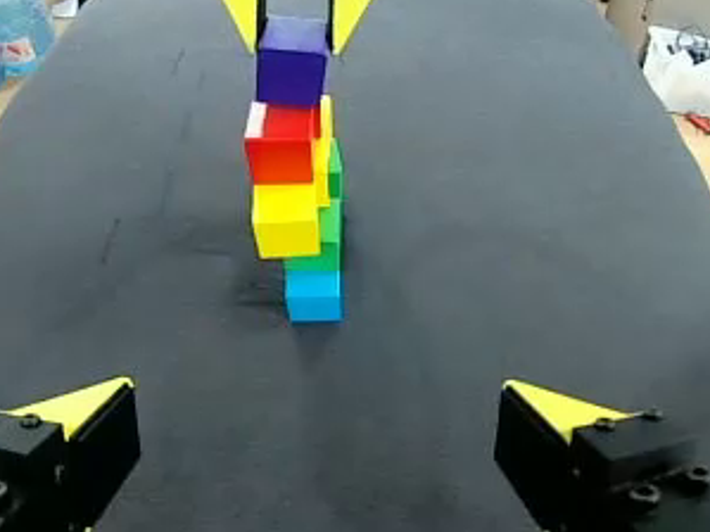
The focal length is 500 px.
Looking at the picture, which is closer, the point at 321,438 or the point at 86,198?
the point at 321,438

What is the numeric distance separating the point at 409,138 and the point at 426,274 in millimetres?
126

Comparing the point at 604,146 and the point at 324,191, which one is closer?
the point at 324,191

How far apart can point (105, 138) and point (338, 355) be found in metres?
0.274

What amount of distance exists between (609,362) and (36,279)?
386 mm

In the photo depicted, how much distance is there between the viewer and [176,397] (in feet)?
0.875

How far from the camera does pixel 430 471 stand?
251mm

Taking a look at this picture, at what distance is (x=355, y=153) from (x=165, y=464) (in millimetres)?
258

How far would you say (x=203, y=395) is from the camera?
0.269 meters

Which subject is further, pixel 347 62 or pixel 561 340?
pixel 347 62

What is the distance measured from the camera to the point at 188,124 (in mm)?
392

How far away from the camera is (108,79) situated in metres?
0.429

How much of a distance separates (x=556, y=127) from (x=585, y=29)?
0.215 meters

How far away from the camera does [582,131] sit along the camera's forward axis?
0.402 meters

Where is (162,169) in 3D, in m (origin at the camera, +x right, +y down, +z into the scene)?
(-0.149, -0.073, 0.362)

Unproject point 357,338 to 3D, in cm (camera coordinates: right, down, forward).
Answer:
(0.2, 4.3, 29.3)

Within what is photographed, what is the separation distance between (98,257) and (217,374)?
12.5cm

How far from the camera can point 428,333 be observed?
296 mm

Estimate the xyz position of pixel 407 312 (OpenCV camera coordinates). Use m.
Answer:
(0.032, 0.028, 0.303)

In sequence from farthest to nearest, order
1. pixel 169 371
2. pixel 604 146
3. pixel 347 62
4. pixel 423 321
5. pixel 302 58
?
pixel 347 62
pixel 604 146
pixel 423 321
pixel 169 371
pixel 302 58

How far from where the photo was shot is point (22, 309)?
0.288 metres

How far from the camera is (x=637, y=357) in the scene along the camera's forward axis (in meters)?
0.286

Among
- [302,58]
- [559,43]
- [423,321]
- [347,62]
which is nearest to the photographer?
[302,58]
